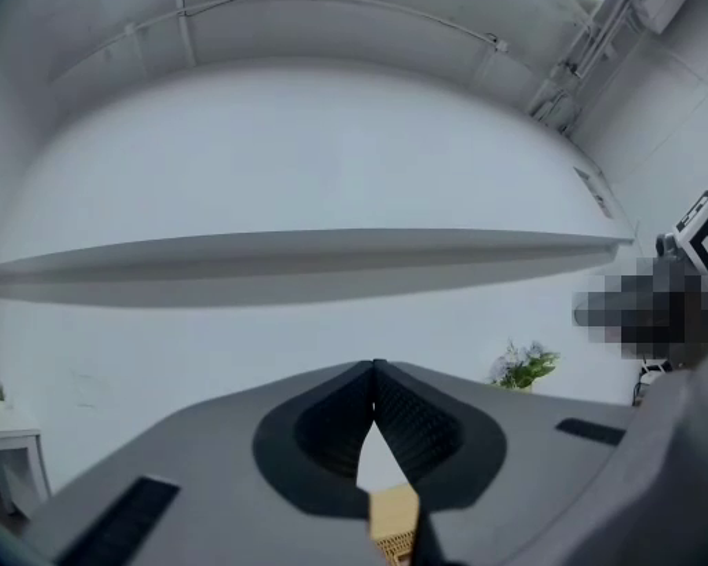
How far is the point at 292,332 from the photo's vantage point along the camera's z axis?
1.977ft

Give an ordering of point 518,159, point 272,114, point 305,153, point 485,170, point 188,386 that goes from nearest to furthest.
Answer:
point 188,386, point 305,153, point 272,114, point 485,170, point 518,159

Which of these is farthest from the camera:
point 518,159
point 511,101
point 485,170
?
point 511,101

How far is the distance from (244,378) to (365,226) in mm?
548

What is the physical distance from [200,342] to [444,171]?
104.0 centimetres

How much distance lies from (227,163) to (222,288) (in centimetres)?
41.9

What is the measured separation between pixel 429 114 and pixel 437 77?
101.3cm

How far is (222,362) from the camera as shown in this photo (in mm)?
538

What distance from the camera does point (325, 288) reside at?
2.183ft

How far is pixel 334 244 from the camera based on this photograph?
2.077ft

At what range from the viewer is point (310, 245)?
24.50 inches

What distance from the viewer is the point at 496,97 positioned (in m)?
1.34

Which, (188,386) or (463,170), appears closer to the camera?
(188,386)

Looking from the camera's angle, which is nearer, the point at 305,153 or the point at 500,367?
the point at 500,367

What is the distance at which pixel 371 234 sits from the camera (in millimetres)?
600

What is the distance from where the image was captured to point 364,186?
0.61 m

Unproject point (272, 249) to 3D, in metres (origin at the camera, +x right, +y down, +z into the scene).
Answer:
(-0.255, -0.099, 0.619)

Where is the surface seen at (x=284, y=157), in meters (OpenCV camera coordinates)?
(-0.242, -0.419, 0.613)

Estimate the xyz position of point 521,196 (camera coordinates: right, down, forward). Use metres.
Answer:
(0.794, -0.398, 0.758)

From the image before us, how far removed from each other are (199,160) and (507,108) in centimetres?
261.1

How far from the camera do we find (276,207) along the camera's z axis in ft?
1.79

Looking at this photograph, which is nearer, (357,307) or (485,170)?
(357,307)

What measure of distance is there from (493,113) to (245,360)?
7.266 ft
